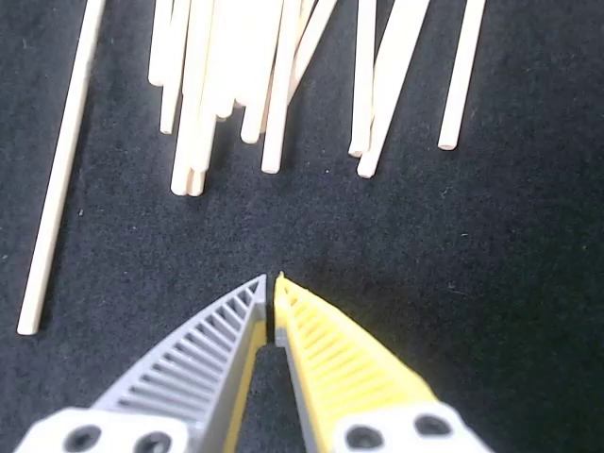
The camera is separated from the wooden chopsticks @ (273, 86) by 6 inches.
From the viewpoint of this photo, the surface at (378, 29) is 6 inches away.
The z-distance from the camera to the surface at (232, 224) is 6 inches.
